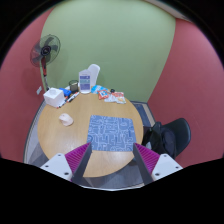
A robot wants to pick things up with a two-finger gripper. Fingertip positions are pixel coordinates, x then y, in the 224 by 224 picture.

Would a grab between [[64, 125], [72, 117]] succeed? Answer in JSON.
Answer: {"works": true}

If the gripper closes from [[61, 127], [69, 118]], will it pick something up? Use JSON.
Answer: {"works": false, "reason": "finger_hits_object"}

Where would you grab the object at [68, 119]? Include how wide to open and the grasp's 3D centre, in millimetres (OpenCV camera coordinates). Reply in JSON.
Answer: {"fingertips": [[63, 125], [71, 116]], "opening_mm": 85, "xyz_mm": [-291, 59, 518]}

